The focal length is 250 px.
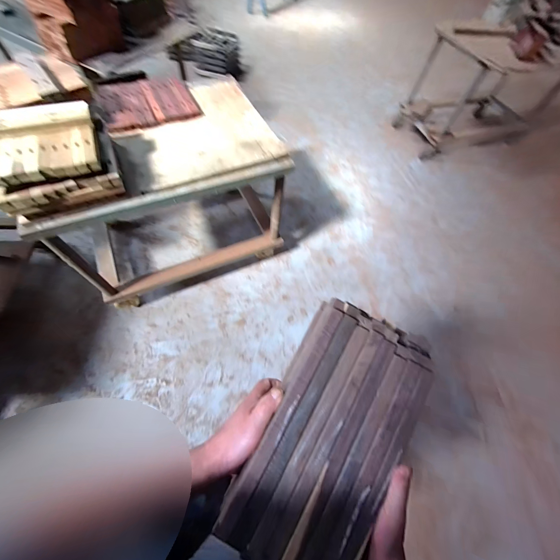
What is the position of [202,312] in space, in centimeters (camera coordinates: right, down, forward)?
(-44.4, 19.0, 144.3)

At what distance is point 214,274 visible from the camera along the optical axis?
1.541 meters

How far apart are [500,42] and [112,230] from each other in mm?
2788

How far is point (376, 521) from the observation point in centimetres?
28.9

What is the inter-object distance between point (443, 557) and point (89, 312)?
194.3cm

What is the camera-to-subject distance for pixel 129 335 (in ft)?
4.398

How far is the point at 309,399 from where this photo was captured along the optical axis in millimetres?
314

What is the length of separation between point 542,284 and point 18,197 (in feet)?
8.262

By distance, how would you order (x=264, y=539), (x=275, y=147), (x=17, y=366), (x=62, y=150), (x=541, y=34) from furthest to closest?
(x=541, y=34) → (x=17, y=366) → (x=275, y=147) → (x=62, y=150) → (x=264, y=539)

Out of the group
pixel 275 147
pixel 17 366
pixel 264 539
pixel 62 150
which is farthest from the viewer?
pixel 17 366

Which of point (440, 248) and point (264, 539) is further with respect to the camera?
point (440, 248)

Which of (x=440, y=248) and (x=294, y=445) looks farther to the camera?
(x=440, y=248)

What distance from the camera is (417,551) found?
100.8 cm

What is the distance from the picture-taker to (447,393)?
4.312 feet

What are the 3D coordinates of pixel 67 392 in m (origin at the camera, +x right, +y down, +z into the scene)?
(-0.983, 0.518, 1.157)

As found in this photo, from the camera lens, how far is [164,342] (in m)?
1.335

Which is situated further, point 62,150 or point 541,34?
point 541,34

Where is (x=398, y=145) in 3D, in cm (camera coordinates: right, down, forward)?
(105.3, -119.4, 222.1)

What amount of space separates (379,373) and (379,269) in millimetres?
1409

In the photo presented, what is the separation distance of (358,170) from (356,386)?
2.120 meters

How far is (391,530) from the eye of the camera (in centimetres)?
28.2

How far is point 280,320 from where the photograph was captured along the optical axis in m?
1.469

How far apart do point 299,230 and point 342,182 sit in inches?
24.74
